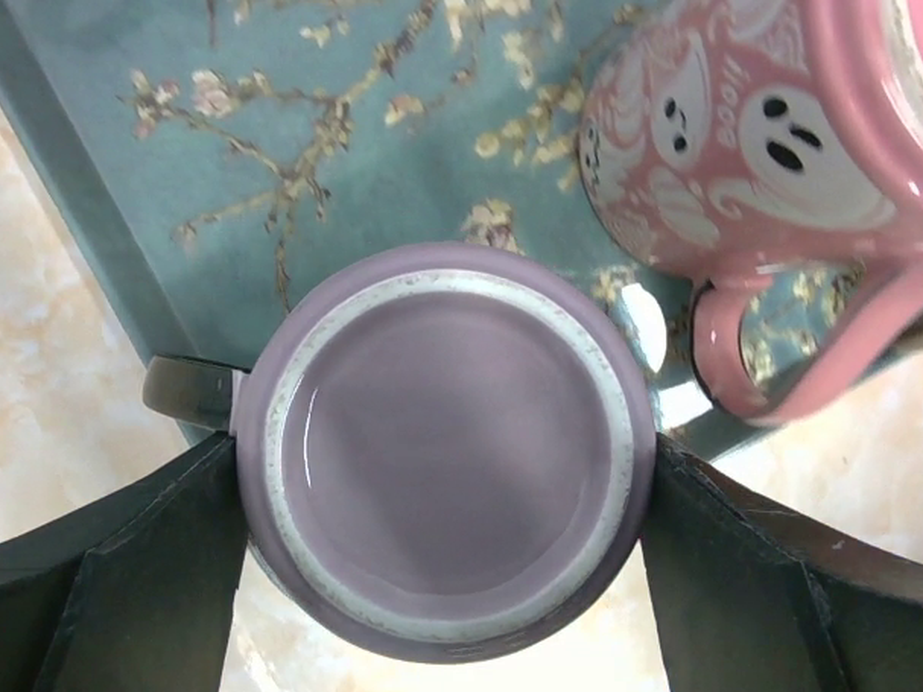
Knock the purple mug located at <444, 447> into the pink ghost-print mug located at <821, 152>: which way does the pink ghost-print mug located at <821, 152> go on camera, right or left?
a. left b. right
b. right
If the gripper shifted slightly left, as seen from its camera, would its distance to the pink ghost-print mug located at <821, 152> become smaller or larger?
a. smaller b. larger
b. larger
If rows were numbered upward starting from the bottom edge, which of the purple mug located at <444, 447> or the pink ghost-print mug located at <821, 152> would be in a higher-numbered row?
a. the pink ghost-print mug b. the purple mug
a. the pink ghost-print mug
